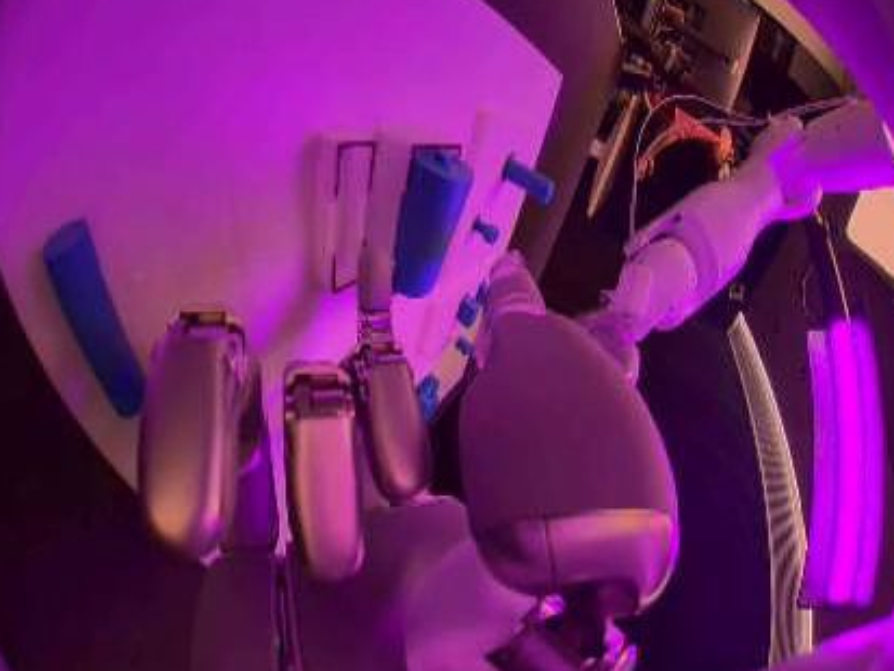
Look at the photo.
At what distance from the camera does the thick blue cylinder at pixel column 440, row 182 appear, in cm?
12.3 centimeters
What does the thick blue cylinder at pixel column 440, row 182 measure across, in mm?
29 millimeters
